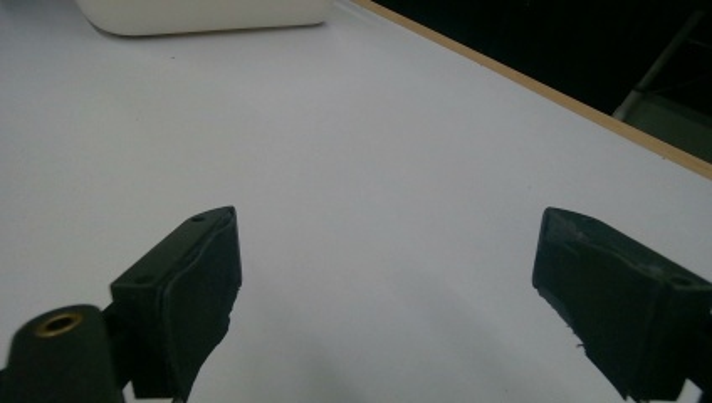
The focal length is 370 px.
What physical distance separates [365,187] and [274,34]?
243mm

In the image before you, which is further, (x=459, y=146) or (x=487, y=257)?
(x=459, y=146)

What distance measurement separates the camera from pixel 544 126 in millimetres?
329

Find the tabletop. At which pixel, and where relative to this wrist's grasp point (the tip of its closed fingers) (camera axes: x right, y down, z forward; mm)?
[336,151], offset (-21, -39, 131)

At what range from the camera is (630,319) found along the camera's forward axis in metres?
0.068

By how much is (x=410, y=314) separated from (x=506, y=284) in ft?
0.190

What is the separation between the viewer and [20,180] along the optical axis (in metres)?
0.179

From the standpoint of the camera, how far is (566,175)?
27.5cm

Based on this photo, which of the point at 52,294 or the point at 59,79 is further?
the point at 59,79

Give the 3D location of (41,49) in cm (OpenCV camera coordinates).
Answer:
(-23.7, -11.4, 27.3)

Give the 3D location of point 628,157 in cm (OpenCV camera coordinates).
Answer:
(23.8, -3.8, 31.5)

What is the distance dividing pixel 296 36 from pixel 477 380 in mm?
358

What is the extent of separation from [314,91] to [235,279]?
234 millimetres

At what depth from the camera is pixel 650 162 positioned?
1.035 feet

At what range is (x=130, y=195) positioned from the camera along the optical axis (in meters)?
0.185

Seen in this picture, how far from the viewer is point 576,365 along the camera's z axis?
16.0 centimetres

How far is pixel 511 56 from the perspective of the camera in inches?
54.44

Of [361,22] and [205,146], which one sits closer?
[205,146]
